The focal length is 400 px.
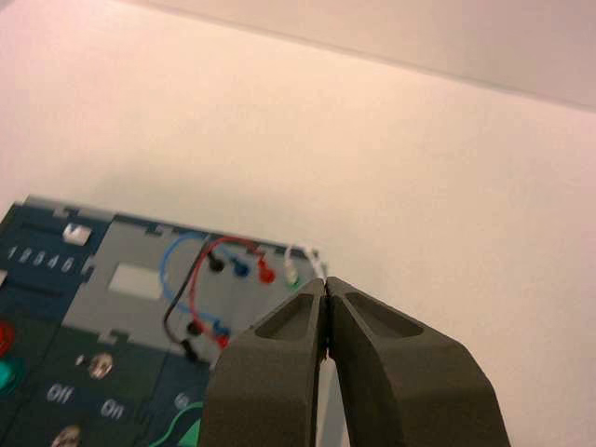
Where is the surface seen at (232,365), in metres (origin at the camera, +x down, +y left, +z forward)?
(0.028, 0.013, 0.077)

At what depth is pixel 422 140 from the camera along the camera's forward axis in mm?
495

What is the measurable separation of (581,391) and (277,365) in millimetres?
393

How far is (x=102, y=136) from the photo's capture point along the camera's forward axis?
1.756 feet

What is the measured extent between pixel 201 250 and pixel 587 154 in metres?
0.461

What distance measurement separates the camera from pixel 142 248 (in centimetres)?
35.6

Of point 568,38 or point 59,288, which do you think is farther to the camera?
point 568,38

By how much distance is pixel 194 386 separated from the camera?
29.9 centimetres

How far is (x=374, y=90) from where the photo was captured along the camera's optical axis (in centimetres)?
53.7

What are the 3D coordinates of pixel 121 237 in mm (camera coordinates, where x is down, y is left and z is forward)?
(13, 162, 363)

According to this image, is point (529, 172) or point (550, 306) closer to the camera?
point (550, 306)

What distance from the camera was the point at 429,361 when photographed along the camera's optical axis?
76mm

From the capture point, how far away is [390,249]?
0.428 metres

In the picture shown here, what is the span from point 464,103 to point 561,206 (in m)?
0.177

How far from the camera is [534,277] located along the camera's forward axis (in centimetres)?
40.2

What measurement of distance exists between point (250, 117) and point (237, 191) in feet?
0.381

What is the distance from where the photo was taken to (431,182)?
465mm

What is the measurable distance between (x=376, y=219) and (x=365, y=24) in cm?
27.1

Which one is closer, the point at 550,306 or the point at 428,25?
the point at 550,306

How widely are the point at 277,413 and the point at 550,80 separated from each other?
1.865 ft

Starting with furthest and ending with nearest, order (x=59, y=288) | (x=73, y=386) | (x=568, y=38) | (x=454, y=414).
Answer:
(x=568, y=38)
(x=59, y=288)
(x=73, y=386)
(x=454, y=414)

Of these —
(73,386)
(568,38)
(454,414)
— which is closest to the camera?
(454,414)

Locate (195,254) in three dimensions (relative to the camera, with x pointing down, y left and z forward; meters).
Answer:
(0.028, 0.091, 0.349)
